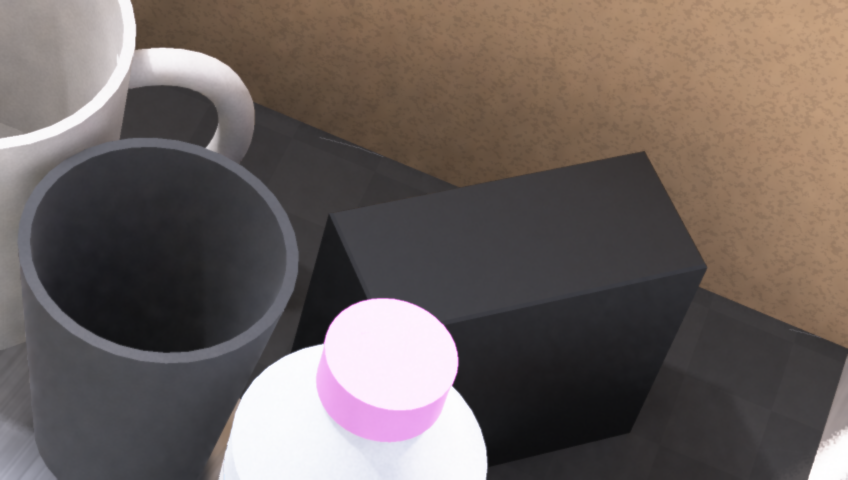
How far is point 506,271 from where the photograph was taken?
0.67 m

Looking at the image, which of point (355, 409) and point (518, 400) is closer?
point (355, 409)

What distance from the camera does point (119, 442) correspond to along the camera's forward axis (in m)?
0.66

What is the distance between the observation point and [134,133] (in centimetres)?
77.3

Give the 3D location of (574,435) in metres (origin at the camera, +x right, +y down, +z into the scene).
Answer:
(0.042, 0.054, 0.729)

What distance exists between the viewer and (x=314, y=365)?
23.62 inches

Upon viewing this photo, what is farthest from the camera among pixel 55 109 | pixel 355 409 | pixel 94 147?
pixel 55 109

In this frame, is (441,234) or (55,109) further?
(55,109)

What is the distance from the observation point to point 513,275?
2.181ft

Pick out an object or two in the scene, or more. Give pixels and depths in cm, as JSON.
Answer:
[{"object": "box", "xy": [527, 293], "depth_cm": 66.2}]

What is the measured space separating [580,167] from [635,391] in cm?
7.0

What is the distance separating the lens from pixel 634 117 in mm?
738

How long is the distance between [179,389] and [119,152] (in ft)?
0.21

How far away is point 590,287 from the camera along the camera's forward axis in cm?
66.7

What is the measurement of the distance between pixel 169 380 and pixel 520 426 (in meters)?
0.12

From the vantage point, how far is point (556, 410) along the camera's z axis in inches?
28.06

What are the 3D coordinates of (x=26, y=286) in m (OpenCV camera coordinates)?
(-0.096, 0.011, 0.635)

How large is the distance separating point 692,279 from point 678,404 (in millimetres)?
79
